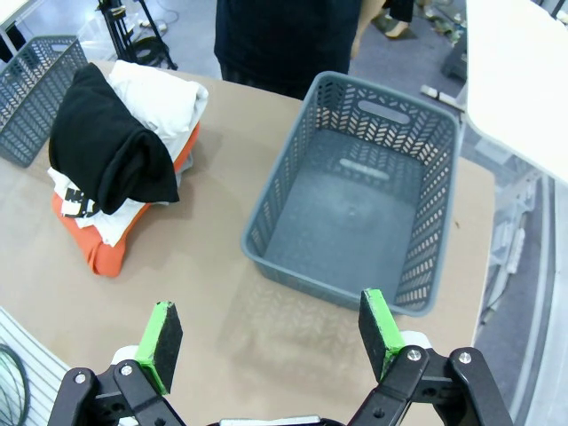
Give me the range from the camera to the spot at pixel (370, 52). Use a full sentence.
=> The camera sees the spot at pixel (370, 52) at a depth of 190.4 cm.
How much is the distance from the spot at pixel (370, 322) to the spot at pixel (489, 389)? Reply in plain English.
=> Straight-line distance, the spot at pixel (370, 322) to the spot at pixel (489, 389): 5.7 cm.
Give me the depth of the spot at pixel (489, 389). Use a full sentence.
=> In camera coordinates, the spot at pixel (489, 389) has a depth of 7.2 cm.
How do the spot at pixel (121, 154) and the spot at pixel (431, 216) compare, which is closer to the camera? Use a full sentence.
=> Between the spot at pixel (121, 154) and the spot at pixel (431, 216), the one closer to the camera is the spot at pixel (121, 154).
